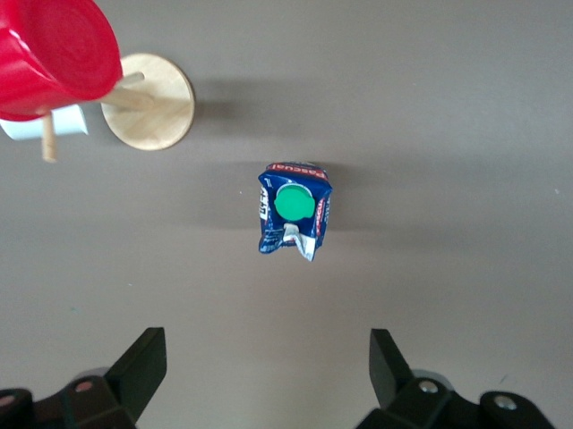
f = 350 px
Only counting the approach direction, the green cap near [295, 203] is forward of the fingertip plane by 5.7 inches.
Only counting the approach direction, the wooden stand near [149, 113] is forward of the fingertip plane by 12.4 inches.
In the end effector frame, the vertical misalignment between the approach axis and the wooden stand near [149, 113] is 6.9 inches up.
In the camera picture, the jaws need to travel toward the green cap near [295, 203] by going up.
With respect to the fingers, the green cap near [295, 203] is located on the right.
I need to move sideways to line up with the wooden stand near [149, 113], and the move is 7.0 inches left.
